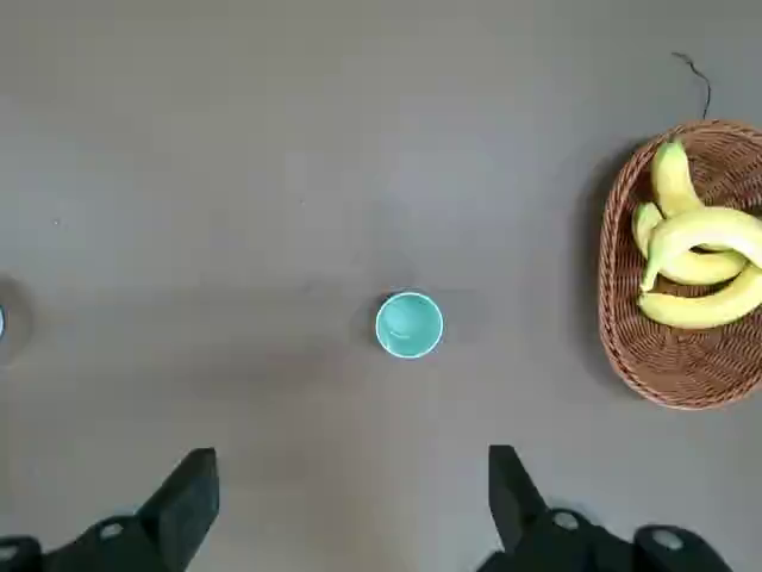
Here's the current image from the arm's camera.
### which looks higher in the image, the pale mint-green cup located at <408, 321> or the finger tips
In the image, the pale mint-green cup located at <408, 321> appears higher than the finger tips.

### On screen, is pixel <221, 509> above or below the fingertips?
In the picture, pixel <221, 509> is below the fingertips.

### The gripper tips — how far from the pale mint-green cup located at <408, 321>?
The fingertips are 43.5 centimetres from the pale mint-green cup located at <408, 321>.

